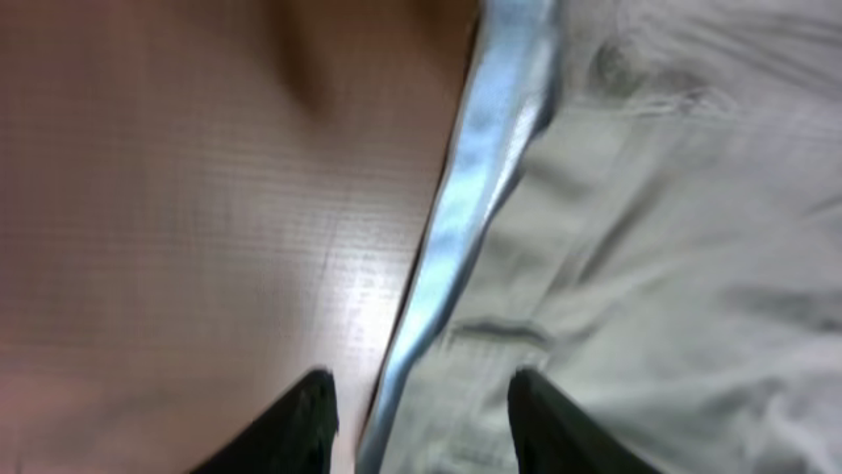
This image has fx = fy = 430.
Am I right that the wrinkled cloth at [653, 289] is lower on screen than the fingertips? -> No.
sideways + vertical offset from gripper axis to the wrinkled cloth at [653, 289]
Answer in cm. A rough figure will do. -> Go 11cm to the right and 4cm down.
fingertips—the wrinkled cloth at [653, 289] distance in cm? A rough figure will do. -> Around 15cm to the wrinkled cloth.
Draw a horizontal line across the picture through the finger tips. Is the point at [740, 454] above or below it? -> In the picture, the point at [740, 454] is below the finger tips.
